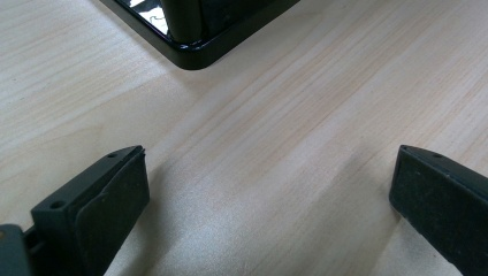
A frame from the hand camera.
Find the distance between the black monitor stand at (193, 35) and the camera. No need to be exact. 11 cm
